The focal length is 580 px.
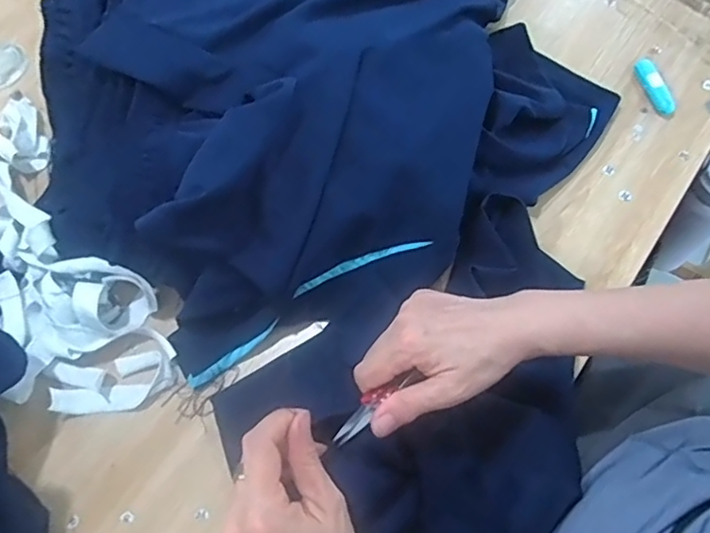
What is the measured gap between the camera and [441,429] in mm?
422

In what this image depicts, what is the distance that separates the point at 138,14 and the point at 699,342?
0.496 m

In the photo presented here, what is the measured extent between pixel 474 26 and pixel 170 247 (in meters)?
0.340

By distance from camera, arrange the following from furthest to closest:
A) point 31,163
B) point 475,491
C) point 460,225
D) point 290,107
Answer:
point 31,163
point 460,225
point 290,107
point 475,491

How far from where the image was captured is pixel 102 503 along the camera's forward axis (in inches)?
19.82

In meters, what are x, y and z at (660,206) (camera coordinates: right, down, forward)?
(0.300, -0.059, 0.547)

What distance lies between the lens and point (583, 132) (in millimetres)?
558

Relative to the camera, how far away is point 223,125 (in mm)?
439

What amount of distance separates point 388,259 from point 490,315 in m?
0.146

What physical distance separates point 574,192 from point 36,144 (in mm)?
549

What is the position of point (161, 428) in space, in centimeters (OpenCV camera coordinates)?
(-16.9, 14.1, 52.0)

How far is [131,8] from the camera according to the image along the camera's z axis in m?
0.493

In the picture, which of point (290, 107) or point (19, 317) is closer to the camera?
point (290, 107)

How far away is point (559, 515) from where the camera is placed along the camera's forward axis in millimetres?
390

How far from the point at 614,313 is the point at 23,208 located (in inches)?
20.76

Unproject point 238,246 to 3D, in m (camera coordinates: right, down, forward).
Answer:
(-0.091, -0.016, 0.464)

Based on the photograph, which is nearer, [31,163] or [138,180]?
[138,180]

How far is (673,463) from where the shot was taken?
373 millimetres

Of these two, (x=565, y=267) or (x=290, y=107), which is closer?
(x=290, y=107)

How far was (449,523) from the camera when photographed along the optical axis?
40.3 centimetres

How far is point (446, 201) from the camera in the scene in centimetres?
51.2

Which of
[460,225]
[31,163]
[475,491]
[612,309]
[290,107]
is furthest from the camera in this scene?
[31,163]

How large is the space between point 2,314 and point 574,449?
0.496m
